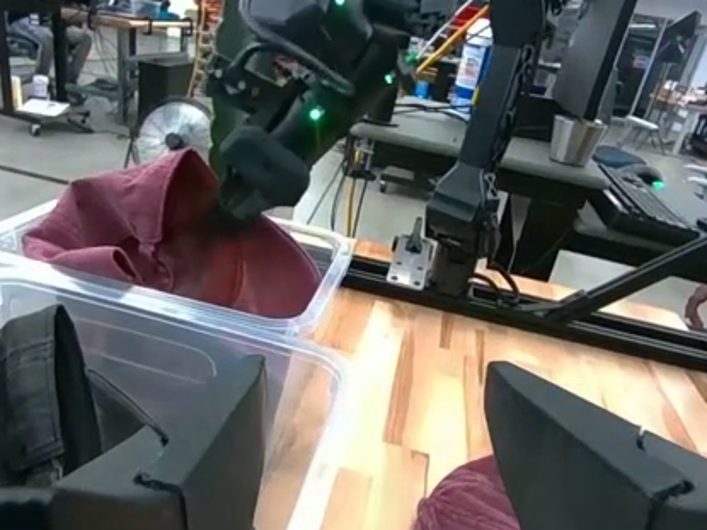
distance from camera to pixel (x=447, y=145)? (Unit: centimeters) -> 102.7 cm
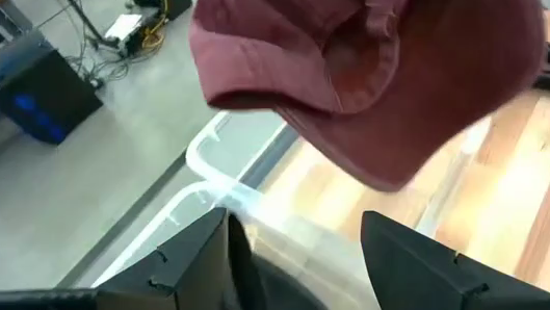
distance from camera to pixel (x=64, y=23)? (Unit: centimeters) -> 321.4 cm
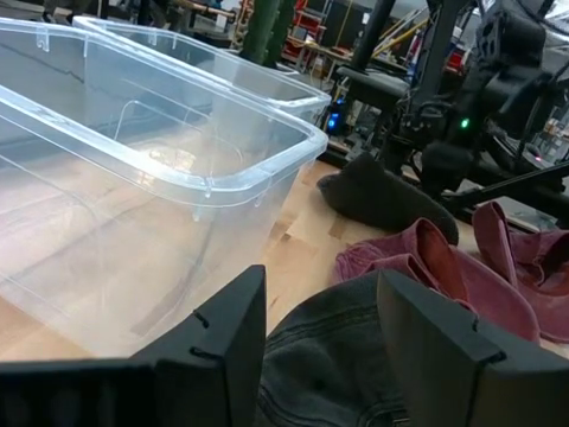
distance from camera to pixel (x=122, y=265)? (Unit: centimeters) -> 22.1 cm
